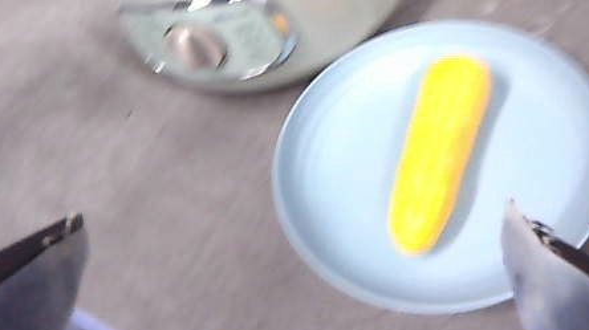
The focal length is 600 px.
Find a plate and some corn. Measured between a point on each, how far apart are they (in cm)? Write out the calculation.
Plate: pixel (544, 153), depth ≈ 35.5 cm
Corn: pixel (453, 100), depth ≈ 35.5 cm
Offset across the image ≈ 6.2 cm
Depth offset = 35.5 − 35.5 = 0.0 cm
Total distance = √(offset across the image² + depth offset²) = √(6.2² + 0.0²) = 6.2 cm
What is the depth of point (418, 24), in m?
0.451
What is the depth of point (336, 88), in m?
0.421
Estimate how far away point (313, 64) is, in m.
0.419
